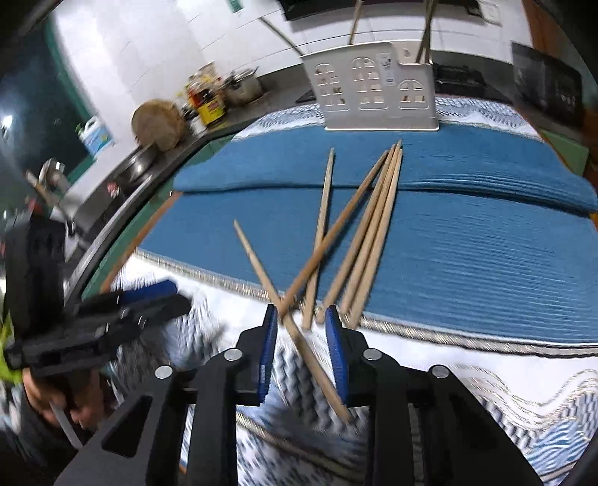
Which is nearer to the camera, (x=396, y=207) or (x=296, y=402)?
(x=296, y=402)

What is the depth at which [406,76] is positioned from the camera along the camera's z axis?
0.213m

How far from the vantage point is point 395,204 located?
20.5 cm

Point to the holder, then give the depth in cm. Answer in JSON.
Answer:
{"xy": [373, 89], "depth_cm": 25.1}

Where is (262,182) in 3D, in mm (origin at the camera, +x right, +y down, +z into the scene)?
(-48, -97, 297)

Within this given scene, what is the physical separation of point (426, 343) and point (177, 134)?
1164 mm

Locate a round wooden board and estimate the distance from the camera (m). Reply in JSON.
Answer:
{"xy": [157, 125], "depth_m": 0.826}

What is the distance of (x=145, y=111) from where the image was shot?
761 millimetres

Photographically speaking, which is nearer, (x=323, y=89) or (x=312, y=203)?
(x=312, y=203)

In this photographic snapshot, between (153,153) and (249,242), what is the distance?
1.046 m

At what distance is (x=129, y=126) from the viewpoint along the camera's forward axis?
909 mm

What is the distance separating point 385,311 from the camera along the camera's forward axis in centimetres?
14.7

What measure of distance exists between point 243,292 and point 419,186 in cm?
20.0

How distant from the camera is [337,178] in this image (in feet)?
0.816

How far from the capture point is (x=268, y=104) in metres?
0.807

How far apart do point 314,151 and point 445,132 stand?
0.669 ft

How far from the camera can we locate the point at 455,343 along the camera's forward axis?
4.50 inches

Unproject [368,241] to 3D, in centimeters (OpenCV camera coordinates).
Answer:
(5.7, -1.1, 18.0)

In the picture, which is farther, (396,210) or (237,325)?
(396,210)
